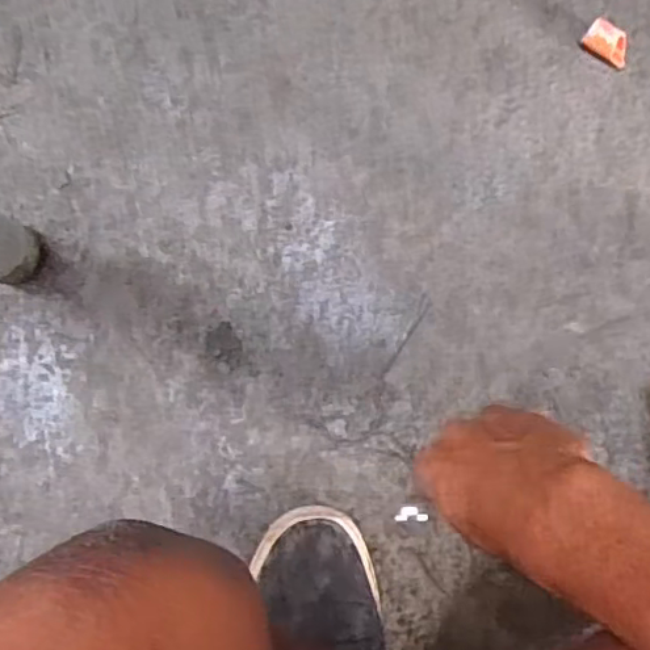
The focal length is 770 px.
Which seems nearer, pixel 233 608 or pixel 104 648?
pixel 104 648

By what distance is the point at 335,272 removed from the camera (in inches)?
22.27

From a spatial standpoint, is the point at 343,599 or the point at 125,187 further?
the point at 125,187

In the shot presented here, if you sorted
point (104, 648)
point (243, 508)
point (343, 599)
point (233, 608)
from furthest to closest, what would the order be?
point (243, 508) > point (343, 599) > point (233, 608) > point (104, 648)

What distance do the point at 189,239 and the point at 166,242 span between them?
1.8 cm

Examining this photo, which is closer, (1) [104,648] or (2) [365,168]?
(1) [104,648]

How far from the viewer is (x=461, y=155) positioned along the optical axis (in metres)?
0.563

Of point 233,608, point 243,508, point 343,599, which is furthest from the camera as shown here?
point 243,508

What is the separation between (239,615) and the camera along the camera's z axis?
20.1 centimetres

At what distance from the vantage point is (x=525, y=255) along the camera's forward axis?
0.560 meters

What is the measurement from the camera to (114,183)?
57.7cm

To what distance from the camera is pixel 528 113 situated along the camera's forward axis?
0.562 meters

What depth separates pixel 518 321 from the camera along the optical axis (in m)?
0.558

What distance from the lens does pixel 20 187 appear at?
0.581m

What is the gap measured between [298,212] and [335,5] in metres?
0.156

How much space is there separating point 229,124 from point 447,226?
0.179m

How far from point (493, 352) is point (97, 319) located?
293 mm

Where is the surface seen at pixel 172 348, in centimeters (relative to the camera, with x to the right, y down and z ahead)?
(-11.3, 1.7, 57.2)

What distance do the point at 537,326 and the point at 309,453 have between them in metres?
0.188

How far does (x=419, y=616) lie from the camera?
1.808 feet

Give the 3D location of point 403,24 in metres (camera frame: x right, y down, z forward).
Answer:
(0.058, -0.222, 0.568)

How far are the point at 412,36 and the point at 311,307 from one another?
0.700 feet

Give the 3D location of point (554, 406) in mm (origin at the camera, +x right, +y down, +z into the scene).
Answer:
(164, 58, 556)
